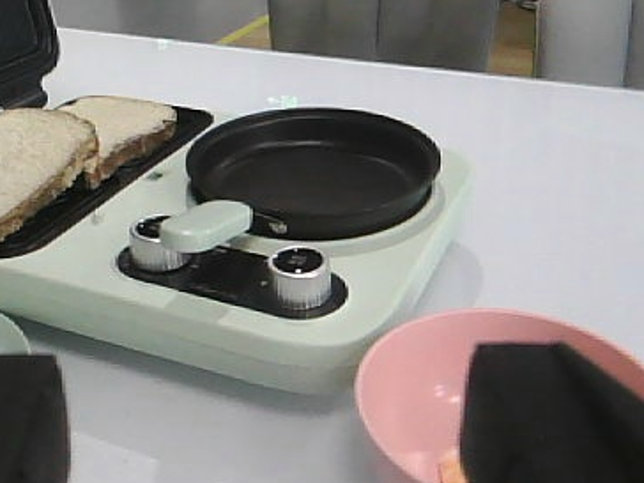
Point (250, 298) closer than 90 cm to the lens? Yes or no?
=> Yes.
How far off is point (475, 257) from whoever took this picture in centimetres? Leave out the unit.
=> 60.5
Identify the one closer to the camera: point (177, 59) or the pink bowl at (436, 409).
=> pink bowl at (436, 409)
